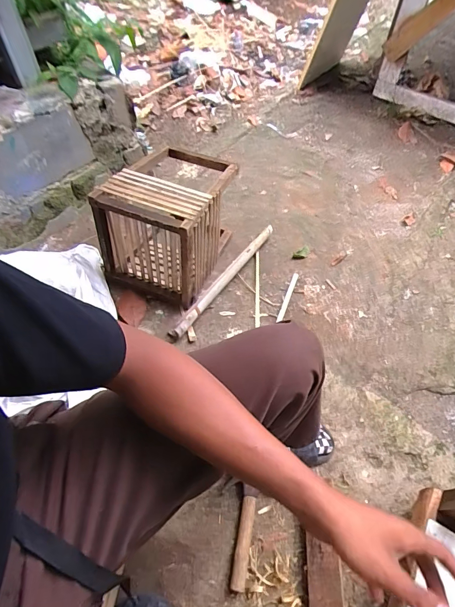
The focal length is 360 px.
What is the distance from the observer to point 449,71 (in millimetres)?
2183

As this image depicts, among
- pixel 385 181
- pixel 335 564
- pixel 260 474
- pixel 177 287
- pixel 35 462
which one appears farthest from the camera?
pixel 385 181

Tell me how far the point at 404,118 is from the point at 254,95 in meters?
0.77

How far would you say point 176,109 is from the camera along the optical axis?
160.9 centimetres

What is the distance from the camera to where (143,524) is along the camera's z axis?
44.4cm

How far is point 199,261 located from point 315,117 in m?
1.24

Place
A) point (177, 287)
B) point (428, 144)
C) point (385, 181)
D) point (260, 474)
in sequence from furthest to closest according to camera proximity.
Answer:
point (428, 144) → point (385, 181) → point (177, 287) → point (260, 474)

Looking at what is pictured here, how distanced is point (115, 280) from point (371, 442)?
2.767 ft

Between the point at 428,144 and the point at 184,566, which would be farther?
the point at 428,144

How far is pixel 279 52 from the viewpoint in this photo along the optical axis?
2251 mm

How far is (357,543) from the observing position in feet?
1.05

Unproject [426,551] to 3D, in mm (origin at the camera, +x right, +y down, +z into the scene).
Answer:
(187, 234, 341)

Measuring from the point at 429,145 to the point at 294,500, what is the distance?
6.253ft

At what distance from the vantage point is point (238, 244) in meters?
1.29

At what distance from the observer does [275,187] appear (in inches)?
57.39

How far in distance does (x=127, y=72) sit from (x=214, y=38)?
53.6 centimetres

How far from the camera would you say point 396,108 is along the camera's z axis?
1.86m

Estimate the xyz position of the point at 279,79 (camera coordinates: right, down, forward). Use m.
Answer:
(0.296, -1.268, 2.050)

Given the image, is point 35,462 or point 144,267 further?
point 144,267

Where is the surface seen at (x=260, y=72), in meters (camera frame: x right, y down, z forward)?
(0.191, -1.325, 2.074)

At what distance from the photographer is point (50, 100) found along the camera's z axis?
103.8cm

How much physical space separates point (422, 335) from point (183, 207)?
80.1 centimetres

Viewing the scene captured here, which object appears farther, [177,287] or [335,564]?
[177,287]
